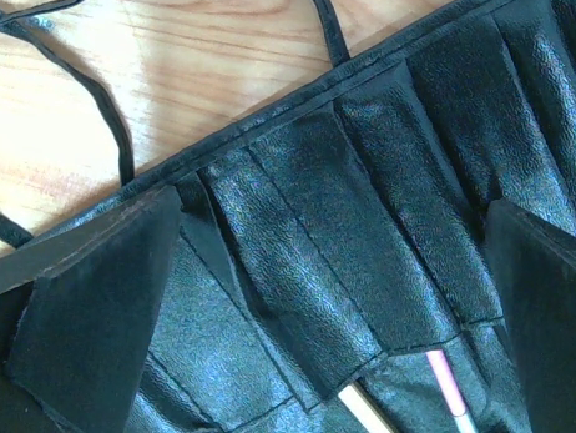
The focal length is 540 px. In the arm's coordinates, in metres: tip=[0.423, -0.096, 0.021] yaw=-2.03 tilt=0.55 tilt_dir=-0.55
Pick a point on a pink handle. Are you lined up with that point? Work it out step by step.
Pink handle: at (448, 388)
Going straight down, the gripper lands at: (330, 202)
Offset right in the picture ≈ 0.039 m
Offset up in the picture ≈ -0.068 m
Picture right, in the arm's axes = (cos(yaw), sin(yaw)) = (cos(-2.03), sin(-2.03)) = (-0.443, -0.896)
Picture up, in the arm's axes = (-sin(yaw), cos(yaw)) = (0.896, -0.443)
Move = offset right × picture right + offset up × picture up = 0.039 × (-0.443, -0.896) + (-0.068) × (0.896, -0.443) = (-0.078, -0.005) m
Target = tip + move = (0.423, -0.096) + (-0.078, -0.005) = (0.345, -0.101) m
Length of the move = √((-0.078)² + (-0.005)²) = 0.078 m
Lined up (within 0.02 m)? 0.078 ≥ 0.02, so no
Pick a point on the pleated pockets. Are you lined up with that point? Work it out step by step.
Pleated pockets: at (569, 72)
Going straight down, the gripper lands at: (330, 202)
Offset right in the picture ≈ 0.061 m
Offset up in the picture ≈ 0.038 m
Picture right, in the arm's axes = (cos(yaw), sin(yaw)) = (cos(-2.03), sin(-2.03)) = (-0.443, -0.896)
Picture up, in the arm's axes = (-sin(yaw), cos(yaw)) = (0.896, -0.443)
Move = offset right × picture right + offset up × picture up = 0.061 × (-0.443, -0.896) + 0.038 × (0.896, -0.443) = (0.007, -0.071) m
Target = tip + move = (0.423, -0.096) + (0.007, -0.071) = (0.430, -0.167) m
Length of the move = √(0.007² + (-0.071)²) = 0.071 m
Lined up (within 0.02 m)? 0.071 ≥ 0.02, so no
